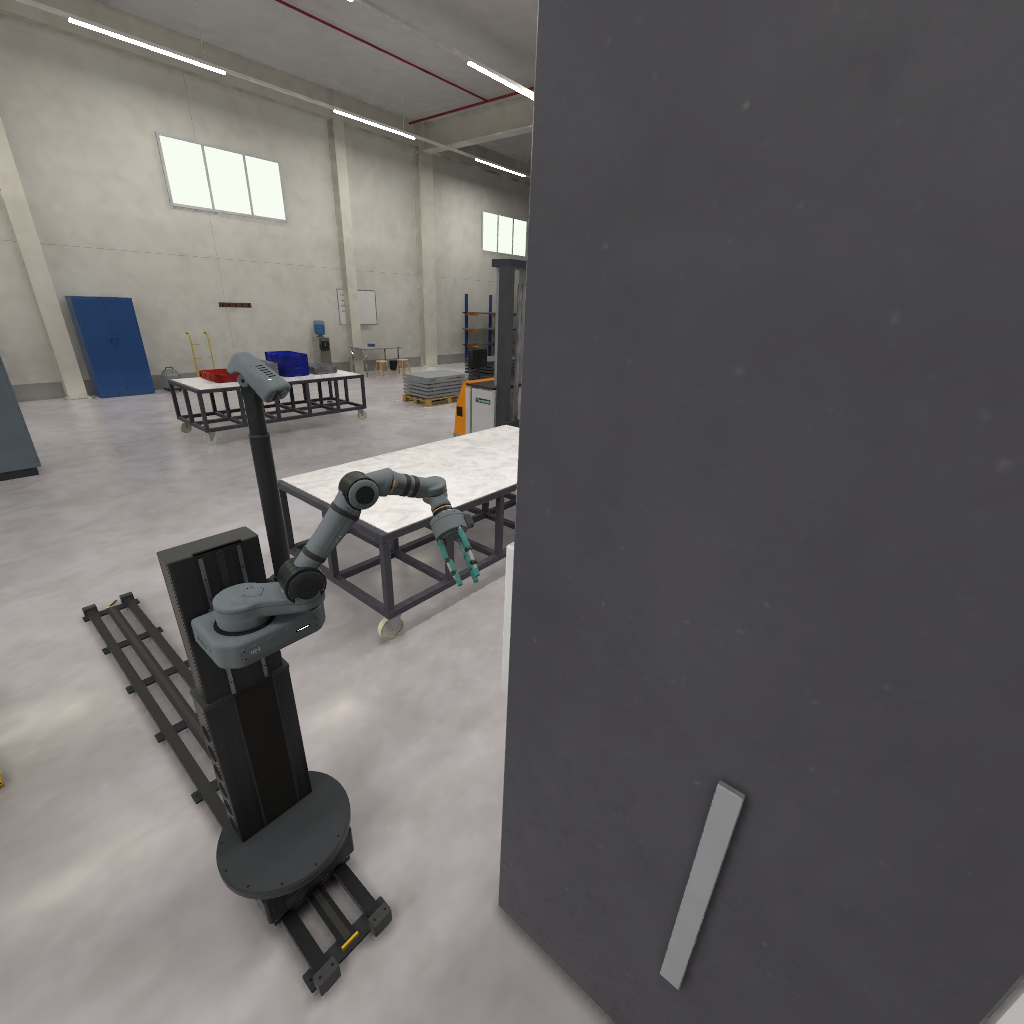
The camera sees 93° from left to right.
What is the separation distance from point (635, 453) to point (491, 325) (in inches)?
693.01

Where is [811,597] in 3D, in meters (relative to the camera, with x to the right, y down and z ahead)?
(0.463, 0.132, 0.740)

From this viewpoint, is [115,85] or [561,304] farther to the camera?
[115,85]

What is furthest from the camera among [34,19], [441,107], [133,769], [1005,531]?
[441,107]

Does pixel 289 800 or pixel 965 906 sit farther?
pixel 289 800

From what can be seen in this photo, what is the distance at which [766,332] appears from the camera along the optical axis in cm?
67.8

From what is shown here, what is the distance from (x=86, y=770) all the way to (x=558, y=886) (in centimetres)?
217.3

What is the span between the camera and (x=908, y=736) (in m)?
0.709

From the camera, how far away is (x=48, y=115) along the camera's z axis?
800.9cm

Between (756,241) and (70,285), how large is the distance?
1229.5 cm

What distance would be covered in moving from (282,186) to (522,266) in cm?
885.4

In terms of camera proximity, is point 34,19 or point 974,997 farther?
point 34,19

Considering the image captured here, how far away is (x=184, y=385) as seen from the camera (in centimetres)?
661.8

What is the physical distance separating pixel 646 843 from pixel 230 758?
1274 mm

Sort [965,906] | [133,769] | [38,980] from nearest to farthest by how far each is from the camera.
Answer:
[965,906] → [38,980] → [133,769]

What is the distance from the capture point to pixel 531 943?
5.352 feet

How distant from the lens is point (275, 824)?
5.636 ft

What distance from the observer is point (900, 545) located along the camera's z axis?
0.648 meters

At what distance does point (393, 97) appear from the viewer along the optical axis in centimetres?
1127.4

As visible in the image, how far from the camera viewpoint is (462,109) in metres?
11.476

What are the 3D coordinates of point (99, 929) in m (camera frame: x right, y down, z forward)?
(-1.396, 1.413, 1.622)

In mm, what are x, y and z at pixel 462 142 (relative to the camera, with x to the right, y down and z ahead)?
(-1257, -9379, 12164)

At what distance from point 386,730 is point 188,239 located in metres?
11.759
